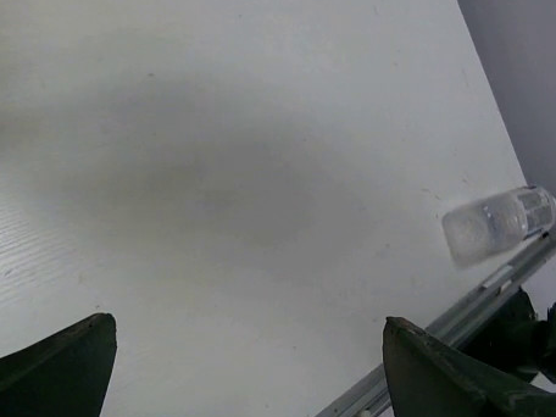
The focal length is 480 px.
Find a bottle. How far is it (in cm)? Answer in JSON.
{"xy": [488, 226], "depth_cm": 57.3}
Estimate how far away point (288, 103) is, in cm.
49.0
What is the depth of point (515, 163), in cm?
70.9
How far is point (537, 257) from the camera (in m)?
0.713
